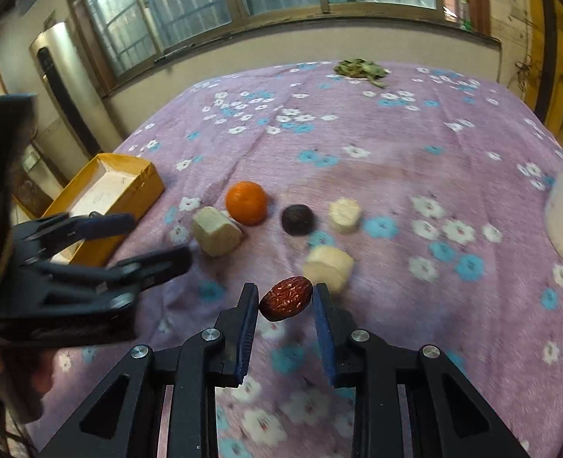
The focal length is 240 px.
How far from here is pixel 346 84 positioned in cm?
36.0

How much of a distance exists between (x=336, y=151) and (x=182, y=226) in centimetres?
16.9

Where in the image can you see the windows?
[191, 12]

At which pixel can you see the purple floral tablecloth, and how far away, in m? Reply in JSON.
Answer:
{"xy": [381, 155], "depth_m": 0.216}

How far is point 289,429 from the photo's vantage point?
98mm

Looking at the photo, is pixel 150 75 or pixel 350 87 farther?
pixel 150 75

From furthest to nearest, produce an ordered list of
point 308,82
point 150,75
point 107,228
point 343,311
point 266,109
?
point 150,75
point 308,82
point 266,109
point 107,228
point 343,311

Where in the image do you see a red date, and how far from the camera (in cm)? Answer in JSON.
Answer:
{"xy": [285, 298], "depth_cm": 11.5}

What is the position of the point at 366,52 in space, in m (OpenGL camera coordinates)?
(0.401, 0.834, -0.849)

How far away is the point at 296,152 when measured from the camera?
0.816 feet

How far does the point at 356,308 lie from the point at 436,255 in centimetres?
7.1

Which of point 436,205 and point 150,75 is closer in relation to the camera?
point 436,205

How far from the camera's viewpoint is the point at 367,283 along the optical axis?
0.145 metres

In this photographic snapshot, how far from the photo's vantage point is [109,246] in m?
0.214

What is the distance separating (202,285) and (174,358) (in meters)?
0.104

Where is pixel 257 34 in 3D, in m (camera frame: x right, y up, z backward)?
(-0.123, 0.985, -0.909)

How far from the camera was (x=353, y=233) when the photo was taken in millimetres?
171

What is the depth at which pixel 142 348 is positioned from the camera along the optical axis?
65 millimetres

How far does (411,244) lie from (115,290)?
181 mm

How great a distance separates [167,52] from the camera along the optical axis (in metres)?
1.161
